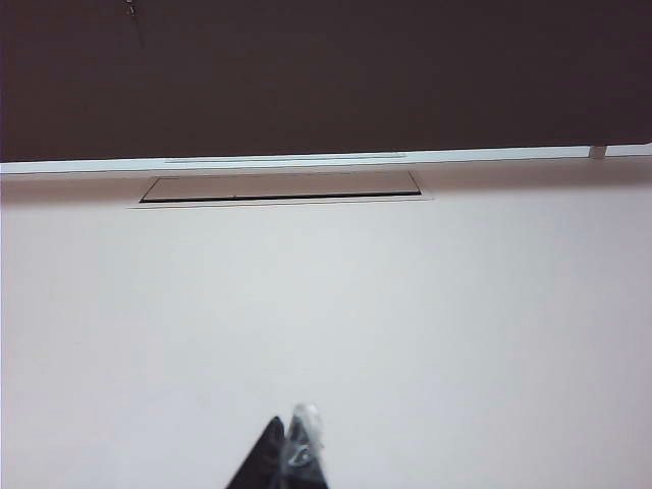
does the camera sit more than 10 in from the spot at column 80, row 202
Yes.

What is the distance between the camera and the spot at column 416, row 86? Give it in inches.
It's about 25.9 in away.

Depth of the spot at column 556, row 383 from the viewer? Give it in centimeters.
It's 31.6 cm away.

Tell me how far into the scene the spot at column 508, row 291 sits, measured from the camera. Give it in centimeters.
I'd estimate 41.3 cm.

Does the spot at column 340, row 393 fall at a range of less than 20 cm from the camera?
No.

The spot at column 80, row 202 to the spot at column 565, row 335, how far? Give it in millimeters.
Somewhere around 578 mm.

